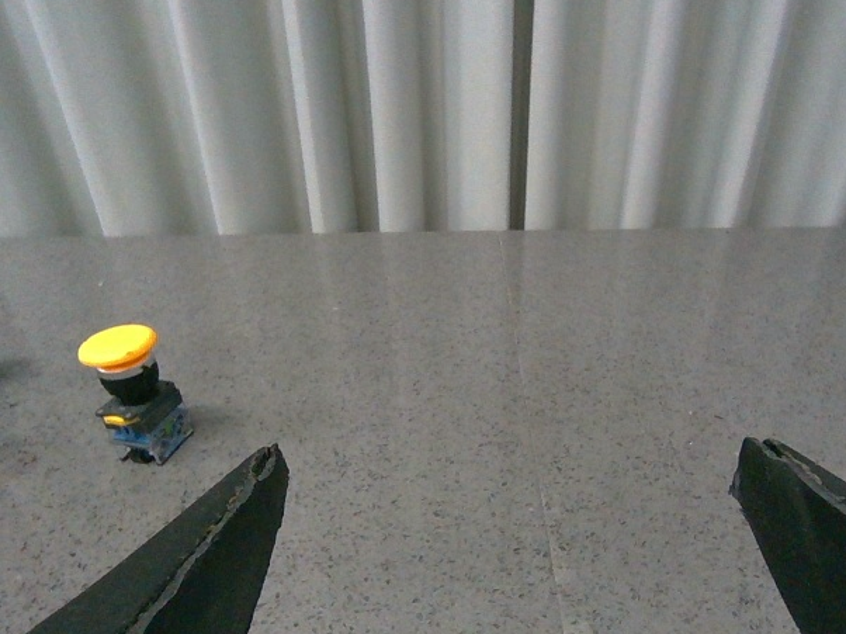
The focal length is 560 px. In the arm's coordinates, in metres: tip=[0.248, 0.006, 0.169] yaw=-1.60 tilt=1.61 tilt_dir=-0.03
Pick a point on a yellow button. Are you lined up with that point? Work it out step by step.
Yellow button: pixel (120, 347)
Spot straight below the gripper: below the image
Error right in the image ≈ -0.188 m
Error up in the image ≈ 0.182 m
Image right, in the arm's axes = (cos(yaw), sin(yaw)) = (cos(-1.60), sin(-1.60)) = (-0.029, -1.000)
Image up, in the arm's axes = (-sin(yaw), cos(yaw)) = (1.000, -0.029)
Move = error right × image right + error up × image up = -0.188 × (-0.029, -1.000) + 0.182 × (1.000, -0.029) = (0.187, 0.183) m
Target = tip + move = (0.248, 0.006) + (0.187, 0.183) = (0.435, 0.189) m
Length of the move = √(0.187² + 0.183²) = 0.262 m
Lined up (within 0.02 m)? 0.262 ≥ 0.02, so no
